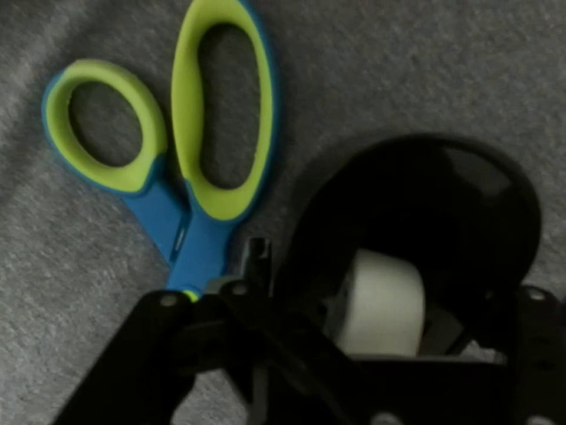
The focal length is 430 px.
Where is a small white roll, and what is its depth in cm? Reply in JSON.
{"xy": [383, 287], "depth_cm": 12.1}
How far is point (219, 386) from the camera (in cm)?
20.0
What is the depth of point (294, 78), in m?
0.158
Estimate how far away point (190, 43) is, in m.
0.142
